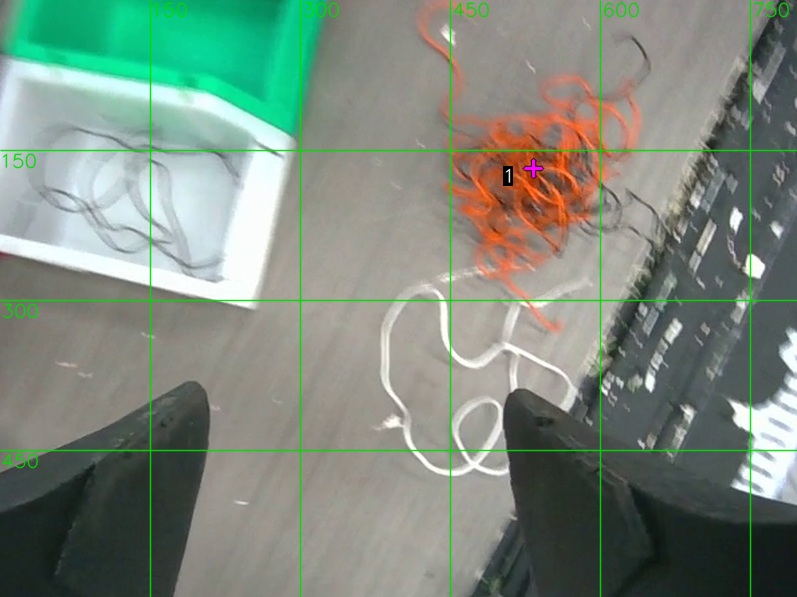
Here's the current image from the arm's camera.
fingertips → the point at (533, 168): 11.6 in
